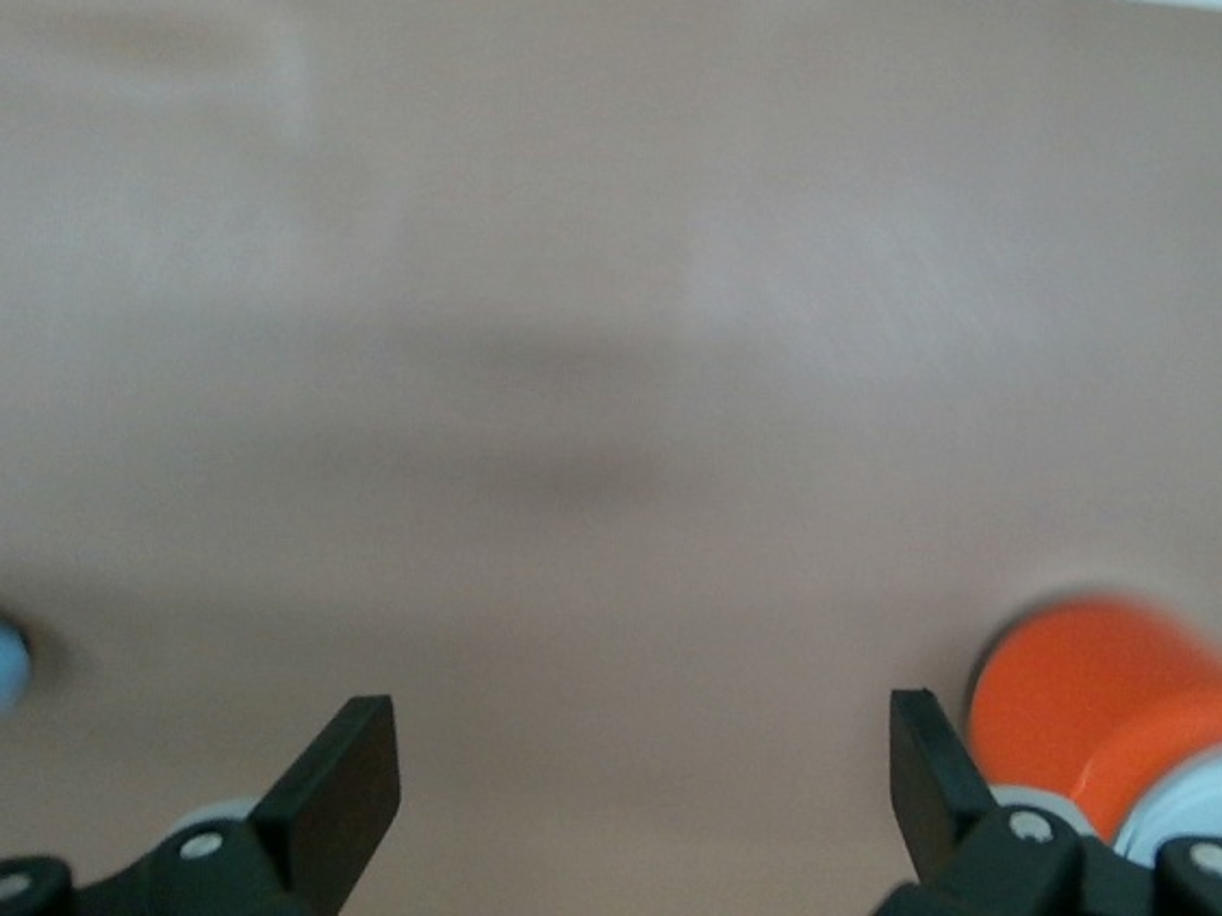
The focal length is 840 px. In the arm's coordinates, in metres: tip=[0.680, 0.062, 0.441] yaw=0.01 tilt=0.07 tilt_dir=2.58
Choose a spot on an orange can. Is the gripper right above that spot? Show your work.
Orange can: pixel (1127, 710)
Spot straight below the gripper: (715, 433)
Offset right in the picture ≈ 0.230 m
Offset up in the picture ≈ -0.136 m
Picture right, in the arm's axes = (cos(yaw), sin(yaw)) = (cos(0.01), sin(0.01)) = (1.000, 0.010)
Picture up, in the arm's axes = (-sin(yaw), cos(yaw)) = (-0.010, 1.000)
Move = offset right × picture right + offset up × picture up = 0.230 × (1.000, 0.010) + (-0.136) × (-0.010, 1.000) = (0.231, -0.134) m
New position = tip + move = (0.680, 0.062) + (0.231, -0.134) = (0.911, -0.072) m
Distance to move = √(0.231² + (-0.134)²) = 0.267 m
Lined up (within 0.02 m)? 0.267 ≥ 0.02, so no
